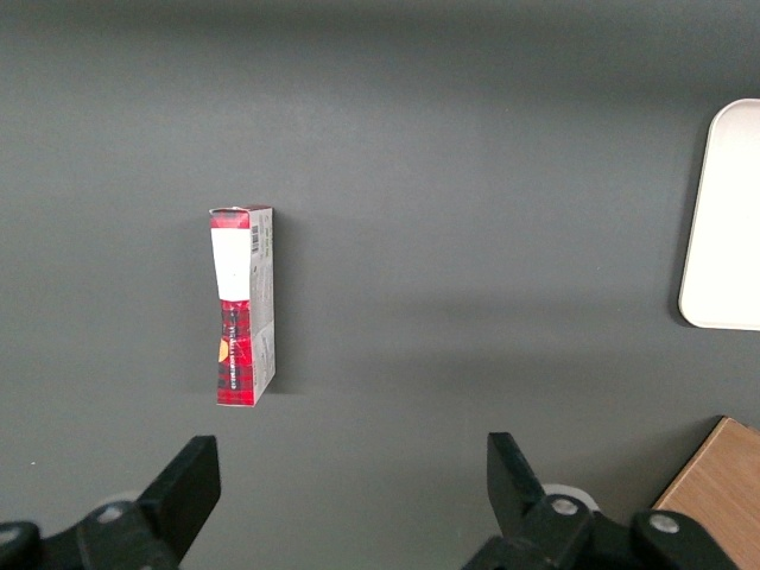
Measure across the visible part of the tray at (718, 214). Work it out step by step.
Actual span ≈ 24.7 cm
Edges: (718, 113), (718, 328)
Span in pixels = 328 − 113 = 215 px
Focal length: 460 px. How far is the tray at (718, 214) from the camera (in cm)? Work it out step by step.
Depth = focal length × actual span ÷ span in pixels = 460 × 24.7 ÷ 215 = 52.8 cm
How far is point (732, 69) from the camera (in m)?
0.496
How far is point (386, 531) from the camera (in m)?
0.611
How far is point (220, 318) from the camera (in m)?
0.553
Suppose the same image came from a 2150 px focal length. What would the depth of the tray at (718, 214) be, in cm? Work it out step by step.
Depth = focal length × actual span ÷ span in pixels = 2150 × 24.7 ÷ 215 = 247.0 cm
